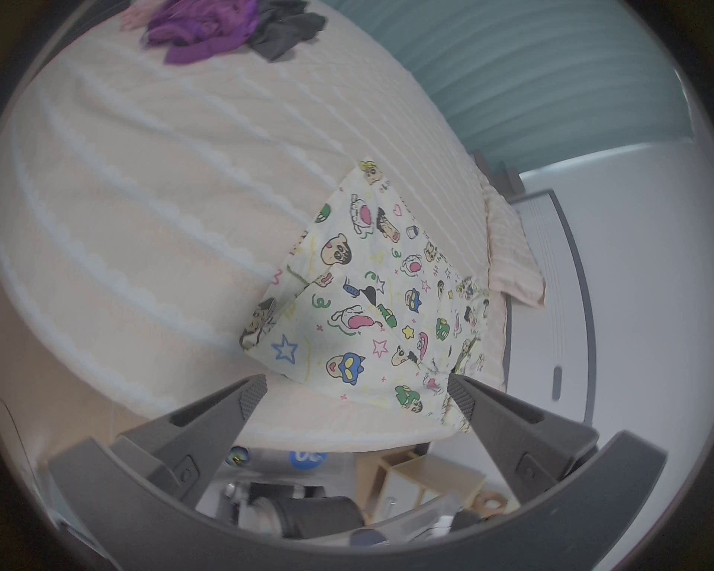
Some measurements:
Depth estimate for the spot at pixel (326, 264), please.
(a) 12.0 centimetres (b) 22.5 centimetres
(b) 22.5 centimetres
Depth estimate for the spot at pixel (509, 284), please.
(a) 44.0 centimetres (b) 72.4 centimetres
(b) 72.4 centimetres
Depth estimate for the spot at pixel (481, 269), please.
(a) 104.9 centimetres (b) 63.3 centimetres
(b) 63.3 centimetres
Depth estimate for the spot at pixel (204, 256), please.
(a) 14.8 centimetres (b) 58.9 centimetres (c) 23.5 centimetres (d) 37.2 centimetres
(a) 14.8 centimetres
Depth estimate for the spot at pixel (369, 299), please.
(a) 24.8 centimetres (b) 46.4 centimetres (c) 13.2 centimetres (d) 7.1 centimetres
(a) 24.8 centimetres
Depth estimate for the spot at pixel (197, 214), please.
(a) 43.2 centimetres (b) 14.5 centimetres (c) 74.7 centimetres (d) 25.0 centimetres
(b) 14.5 centimetres
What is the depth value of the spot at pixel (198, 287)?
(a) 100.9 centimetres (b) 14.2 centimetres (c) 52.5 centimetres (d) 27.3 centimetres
(b) 14.2 centimetres
